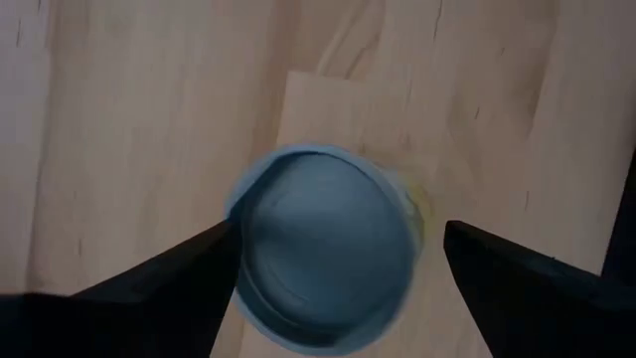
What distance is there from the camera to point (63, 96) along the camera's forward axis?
188 millimetres

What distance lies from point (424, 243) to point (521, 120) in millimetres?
89

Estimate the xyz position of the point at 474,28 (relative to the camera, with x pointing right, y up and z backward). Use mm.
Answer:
(86, 86, -178)

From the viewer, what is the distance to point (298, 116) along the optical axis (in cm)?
18.5

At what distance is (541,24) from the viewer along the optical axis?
17.7cm

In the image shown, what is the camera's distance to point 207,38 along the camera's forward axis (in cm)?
18.3

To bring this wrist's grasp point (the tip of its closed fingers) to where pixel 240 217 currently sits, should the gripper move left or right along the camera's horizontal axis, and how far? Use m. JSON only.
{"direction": "left", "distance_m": 0.037}

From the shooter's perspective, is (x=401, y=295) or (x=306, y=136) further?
(x=306, y=136)

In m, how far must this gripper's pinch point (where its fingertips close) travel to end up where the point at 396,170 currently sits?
0.09

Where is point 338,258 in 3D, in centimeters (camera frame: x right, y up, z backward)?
(0.6, -2.5, -10.8)

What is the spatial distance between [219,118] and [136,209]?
7.5 cm

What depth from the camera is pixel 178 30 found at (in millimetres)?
183

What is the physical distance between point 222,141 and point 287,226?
98 millimetres

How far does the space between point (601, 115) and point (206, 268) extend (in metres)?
0.22

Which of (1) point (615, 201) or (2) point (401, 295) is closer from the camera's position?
(2) point (401, 295)

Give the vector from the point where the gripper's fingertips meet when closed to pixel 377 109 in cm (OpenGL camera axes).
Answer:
(2.2, 6.0, -7.4)

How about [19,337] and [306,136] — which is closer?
[19,337]

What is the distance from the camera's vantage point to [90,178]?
0.630 ft

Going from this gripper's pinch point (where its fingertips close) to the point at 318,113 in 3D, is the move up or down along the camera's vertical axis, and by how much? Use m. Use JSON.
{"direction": "up", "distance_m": 0.058}

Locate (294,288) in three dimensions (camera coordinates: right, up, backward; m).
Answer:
(-0.009, -0.037, -0.111)

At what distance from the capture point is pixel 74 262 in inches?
7.74

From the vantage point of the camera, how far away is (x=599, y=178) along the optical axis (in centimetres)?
18.3

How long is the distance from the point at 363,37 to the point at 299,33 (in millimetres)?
36

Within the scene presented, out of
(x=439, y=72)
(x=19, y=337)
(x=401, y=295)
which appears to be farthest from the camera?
(x=439, y=72)

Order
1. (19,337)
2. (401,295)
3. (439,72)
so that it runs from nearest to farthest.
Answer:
(19,337)
(401,295)
(439,72)

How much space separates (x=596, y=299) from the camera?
59 millimetres

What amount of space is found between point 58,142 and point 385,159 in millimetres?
195
